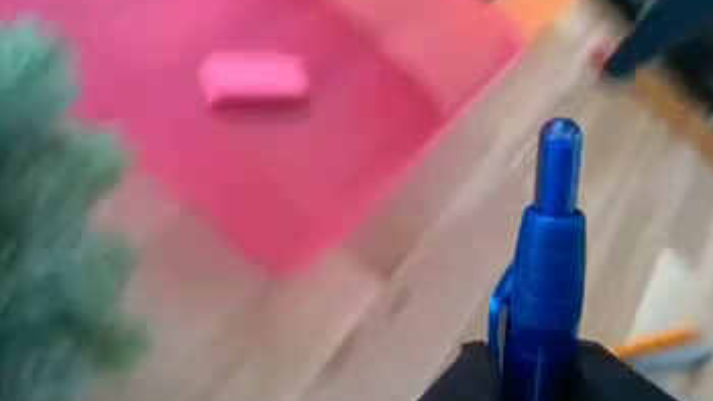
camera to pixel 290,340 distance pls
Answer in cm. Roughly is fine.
29 cm.
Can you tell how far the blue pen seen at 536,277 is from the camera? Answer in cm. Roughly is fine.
9 cm.
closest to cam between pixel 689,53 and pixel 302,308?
Pixel 302,308.
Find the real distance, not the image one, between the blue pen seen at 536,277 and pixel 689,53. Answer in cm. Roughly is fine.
53 cm.
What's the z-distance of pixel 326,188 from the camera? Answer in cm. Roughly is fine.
34 cm.
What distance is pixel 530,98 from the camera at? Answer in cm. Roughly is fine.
44 cm.
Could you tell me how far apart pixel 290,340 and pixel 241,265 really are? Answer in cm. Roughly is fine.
4 cm.
